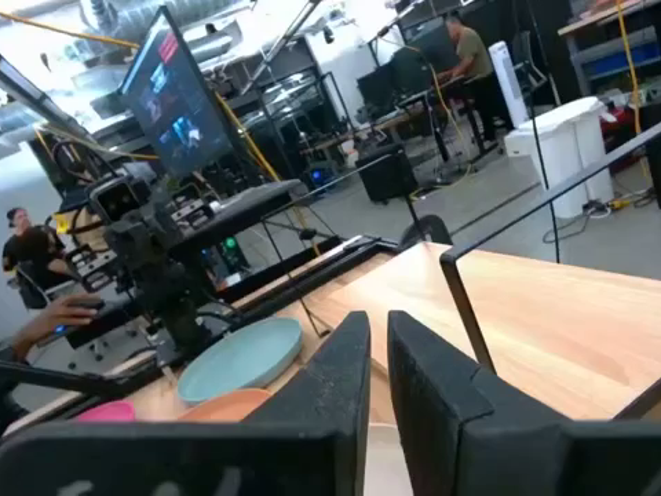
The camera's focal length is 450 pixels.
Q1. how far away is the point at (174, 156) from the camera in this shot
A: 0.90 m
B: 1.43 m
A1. B

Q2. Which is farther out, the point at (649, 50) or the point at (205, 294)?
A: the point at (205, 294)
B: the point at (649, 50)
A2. B

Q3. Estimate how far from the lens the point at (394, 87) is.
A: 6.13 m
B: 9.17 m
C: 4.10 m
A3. C

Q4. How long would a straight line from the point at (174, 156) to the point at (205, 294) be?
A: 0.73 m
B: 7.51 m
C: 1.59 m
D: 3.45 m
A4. A

